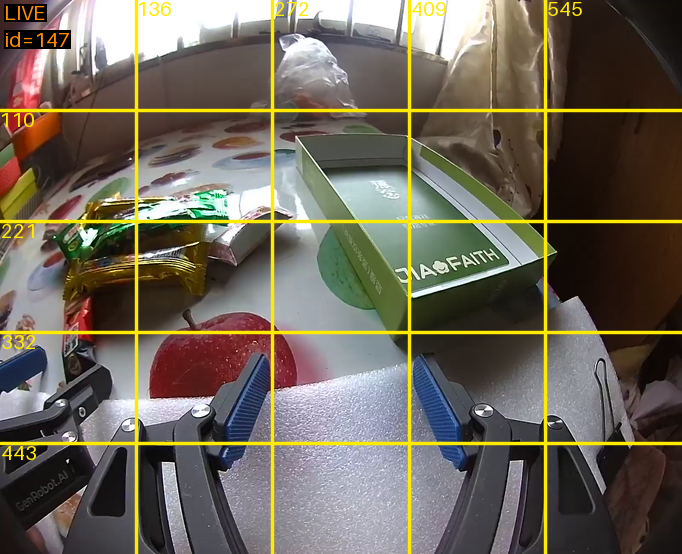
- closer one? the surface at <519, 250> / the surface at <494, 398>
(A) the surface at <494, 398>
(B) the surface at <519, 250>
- A
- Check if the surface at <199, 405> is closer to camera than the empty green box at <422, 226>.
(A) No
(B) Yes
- B
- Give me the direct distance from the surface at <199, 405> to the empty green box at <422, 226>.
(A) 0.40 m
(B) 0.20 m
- B
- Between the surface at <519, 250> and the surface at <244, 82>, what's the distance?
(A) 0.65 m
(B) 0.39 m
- A
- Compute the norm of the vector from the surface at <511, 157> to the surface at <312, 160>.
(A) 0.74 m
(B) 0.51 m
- B
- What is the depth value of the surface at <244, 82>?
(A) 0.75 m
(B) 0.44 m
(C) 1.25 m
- B
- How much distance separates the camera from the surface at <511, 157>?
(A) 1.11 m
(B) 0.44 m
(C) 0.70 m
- B
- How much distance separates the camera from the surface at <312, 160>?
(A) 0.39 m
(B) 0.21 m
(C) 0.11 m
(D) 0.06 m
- B
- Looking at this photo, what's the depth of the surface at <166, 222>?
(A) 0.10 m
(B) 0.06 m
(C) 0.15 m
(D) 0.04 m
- C
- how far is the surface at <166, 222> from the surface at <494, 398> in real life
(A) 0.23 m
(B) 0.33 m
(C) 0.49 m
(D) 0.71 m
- A
